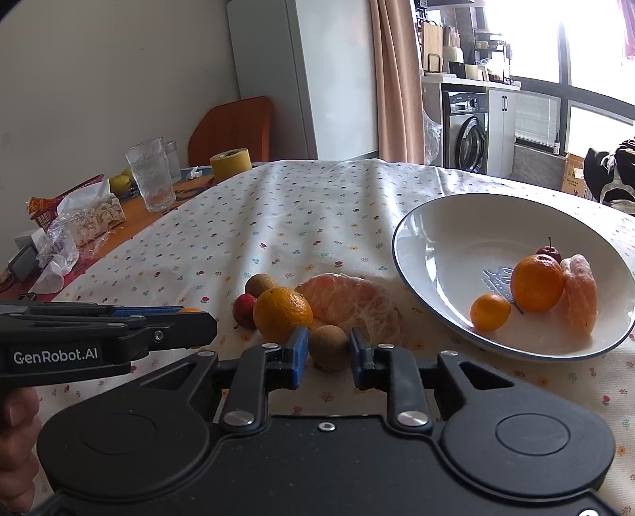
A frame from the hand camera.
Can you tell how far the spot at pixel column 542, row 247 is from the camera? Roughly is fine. 23 cm.
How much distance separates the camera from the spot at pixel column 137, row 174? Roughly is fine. 43 cm.
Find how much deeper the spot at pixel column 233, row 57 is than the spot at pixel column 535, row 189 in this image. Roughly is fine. 75 cm.
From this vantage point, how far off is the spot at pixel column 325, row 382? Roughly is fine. 17 cm.
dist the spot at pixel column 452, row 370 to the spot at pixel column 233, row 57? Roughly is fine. 153 cm.
